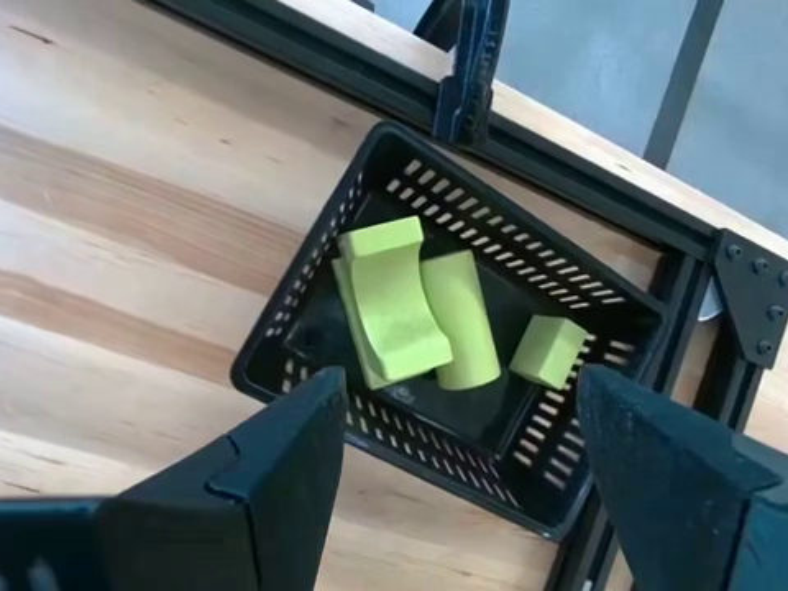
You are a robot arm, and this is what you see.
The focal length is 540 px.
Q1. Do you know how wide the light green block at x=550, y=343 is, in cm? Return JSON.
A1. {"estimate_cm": 2.8}

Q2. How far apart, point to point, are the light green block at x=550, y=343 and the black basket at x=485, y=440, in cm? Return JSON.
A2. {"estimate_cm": 6.1}

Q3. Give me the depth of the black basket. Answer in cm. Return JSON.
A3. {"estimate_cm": 27.1}

